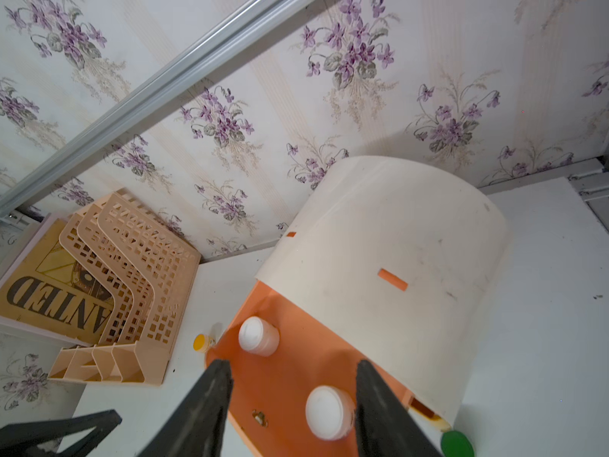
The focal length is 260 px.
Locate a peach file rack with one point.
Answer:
(123, 284)

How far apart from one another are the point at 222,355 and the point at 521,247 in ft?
1.431

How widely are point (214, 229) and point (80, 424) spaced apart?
1.518ft

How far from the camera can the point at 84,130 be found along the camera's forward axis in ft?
1.327

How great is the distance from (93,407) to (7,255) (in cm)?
39.7

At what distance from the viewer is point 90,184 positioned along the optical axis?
1.824ft

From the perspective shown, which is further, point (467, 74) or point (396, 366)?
point (467, 74)

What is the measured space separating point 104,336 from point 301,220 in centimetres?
64.1

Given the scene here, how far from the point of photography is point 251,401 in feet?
0.768

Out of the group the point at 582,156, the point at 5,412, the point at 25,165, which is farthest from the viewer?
the point at 5,412

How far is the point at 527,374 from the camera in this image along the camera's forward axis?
32.6cm

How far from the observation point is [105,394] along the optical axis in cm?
60.2

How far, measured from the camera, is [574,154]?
445mm

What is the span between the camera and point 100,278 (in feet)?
1.997

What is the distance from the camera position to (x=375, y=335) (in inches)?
7.60

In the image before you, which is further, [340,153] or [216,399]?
[340,153]

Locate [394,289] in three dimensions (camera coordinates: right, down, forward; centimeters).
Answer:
(6.9, 4.4, 20.6)

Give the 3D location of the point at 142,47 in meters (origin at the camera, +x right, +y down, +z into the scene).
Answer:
(-0.231, -0.240, 0.345)
